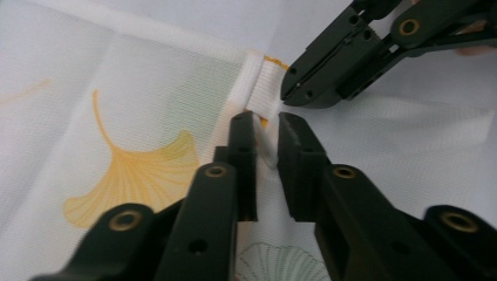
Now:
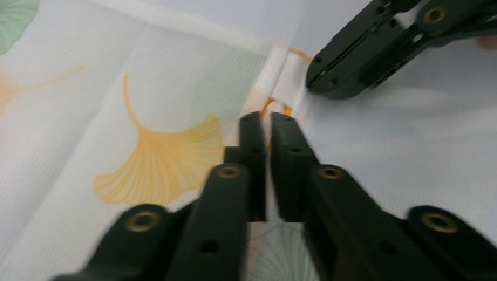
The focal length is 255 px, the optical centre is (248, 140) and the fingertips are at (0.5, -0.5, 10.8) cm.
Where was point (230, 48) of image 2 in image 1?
[203, 57]
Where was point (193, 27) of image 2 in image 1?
[164, 35]
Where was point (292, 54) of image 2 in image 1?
[268, 62]
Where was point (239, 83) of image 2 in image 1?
[213, 95]
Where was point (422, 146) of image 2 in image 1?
[400, 161]
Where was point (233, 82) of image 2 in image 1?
[207, 94]
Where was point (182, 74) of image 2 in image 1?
[153, 87]
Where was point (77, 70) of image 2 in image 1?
[42, 85]
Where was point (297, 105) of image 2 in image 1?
[272, 118]
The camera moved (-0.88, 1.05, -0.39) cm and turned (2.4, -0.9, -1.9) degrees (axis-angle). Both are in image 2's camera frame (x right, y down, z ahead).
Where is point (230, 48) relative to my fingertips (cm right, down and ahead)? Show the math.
In image 1: (203, 57)
Lens distortion: small
Corrected for the turn = (203, 57) rotated by (-2.4, 0.9, 1.9) degrees = (210, 68)
Parallax in x = 210 - 230 = -20 px
Pixels from centre = 210 - 248 = -38 px
Depth = (focal length × move right - pixels from centre × move ahead) / parallax = (255 × (-0.88) - (-38) × (-0.39)) / (-20) = (-224.4 - 14.82) / (-20) = -239.22 / (-20) = 12.0 cm
Right of the camera = (x - centre x) × depth / focal length = (230 - 248) × 12.0 / 255 = -0.8 cm
Down from the camera = (y - centre y) × depth / focal length = (48 - 140) × 12.0 / 255 = -4.3 cm
From the fingertips = (right, down, depth) - fingertips = (-0.8, -4.3, 12.0) - (0.5, -0.5, 10.8) = (-1.3, -3.8, 1.2) cm
Between the fingers? no
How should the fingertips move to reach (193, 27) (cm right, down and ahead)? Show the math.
In image 1: (164, 35)
Lens distortion: small
Corrected for the turn = (164, 35) rotated by (-2.4, 0.9, 1.9) degrees = (173, 45)
Parallax in x = 173 - 193 = -20 px
Pixels from centre = 173 - 248 = -75 px
Depth = (focal length × move right - pixels from centre × move ahead) / parallax = (255 × (-0.88) - (-75) × (-0.39)) / (-20) = (-224.4 - 29.25) / (-20) = -253.65 / (-20) = 12.7 cm
Right of the camera = (x - centre x) × depth / focal length = (193 - 248) × 12.7 / 255 = -2.7 cm
Down from the camera = (y - centre y) × depth / focal length = (27 - 140) × 12.7 / 255 = -5.6 cm
From the fingertips = (right, down, depth) - fingertips = (-2.7, -5.6, 12.7) - (0.5, -0.5, 10.8) = (-3.2, -5.1, 1.9) cm
Between the fingers? no
